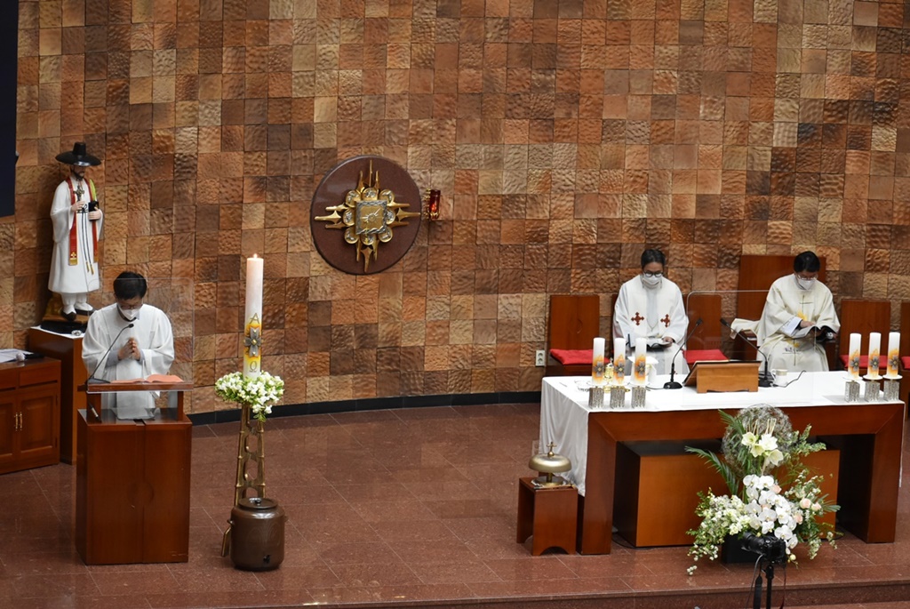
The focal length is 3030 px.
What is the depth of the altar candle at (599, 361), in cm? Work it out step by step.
Endpoints: (599, 336), (597, 385)
Real span ≈ 31.9 cm
Span in the image = √((599 − 597)² + (385 − 336)²) = 49 px
Depth = focal length × real span ÷ span in the image = 3030 × 31.9 ÷ 49 = 1972.6 cm
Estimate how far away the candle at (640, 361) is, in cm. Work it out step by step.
Endpoints: (640, 337), (640, 385)
Real span ≈ 31.4 cm
Span in the image = 385 − 337 = 48 px
Depth = focal length × real span ÷ span in the image = 3030 × 31.4 ÷ 48 = 1982.1 cm
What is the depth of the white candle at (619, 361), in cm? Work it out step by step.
Endpoints: (619, 338), (619, 385)
Real span ≈ 30.2 cm
Span in the image = 385 − 338 = 47 px
Depth = focal length × real span ÷ span in the image = 3030 × 30.2 ÷ 47 = 1946.9 cm
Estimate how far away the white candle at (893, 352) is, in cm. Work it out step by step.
Endpoints: (895, 331), (892, 378)
Real span ≈ 31.4 cm
Span in the image = √((895 − 892)² + (378 − 331)²) = 47 px
Depth = focal length × real span ÷ span in the image = 3030 × 31.4 ÷ 47 = 2024.3 cm
